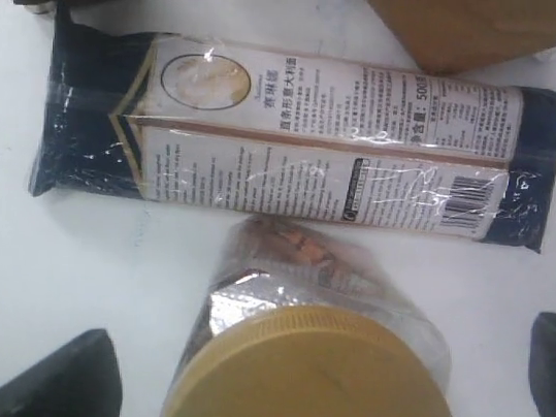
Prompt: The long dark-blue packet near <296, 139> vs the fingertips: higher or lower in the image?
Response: higher

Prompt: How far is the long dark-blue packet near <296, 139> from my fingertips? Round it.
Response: ~17 centimetres

